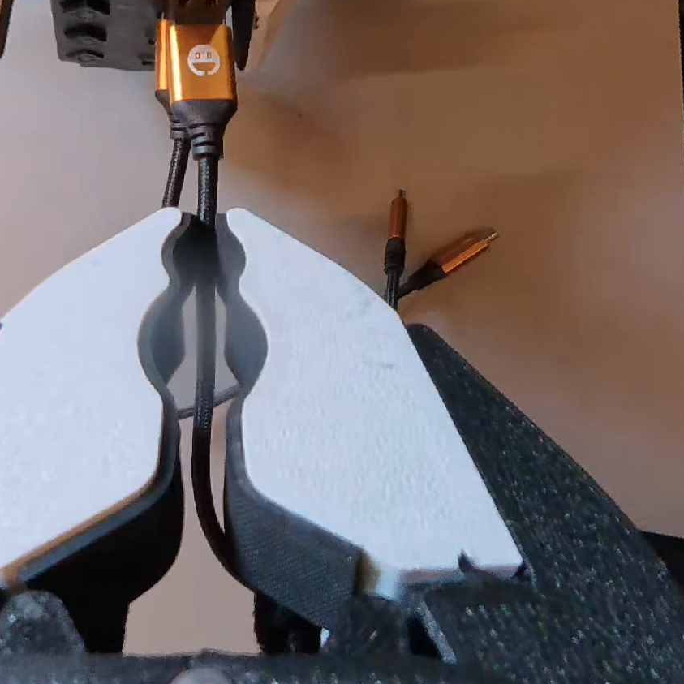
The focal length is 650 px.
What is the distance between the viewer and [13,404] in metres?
0.08

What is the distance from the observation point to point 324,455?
0.259 ft

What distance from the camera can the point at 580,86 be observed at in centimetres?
28.2

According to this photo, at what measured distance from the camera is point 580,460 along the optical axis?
321 millimetres

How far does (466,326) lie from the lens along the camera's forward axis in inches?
11.50

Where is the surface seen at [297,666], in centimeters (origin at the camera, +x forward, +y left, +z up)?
(5.7, 0.4, -2.6)

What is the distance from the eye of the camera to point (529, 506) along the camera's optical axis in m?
0.08

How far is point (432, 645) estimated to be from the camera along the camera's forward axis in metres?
0.07

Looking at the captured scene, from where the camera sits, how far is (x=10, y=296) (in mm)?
235

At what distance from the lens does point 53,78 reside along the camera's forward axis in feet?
0.72
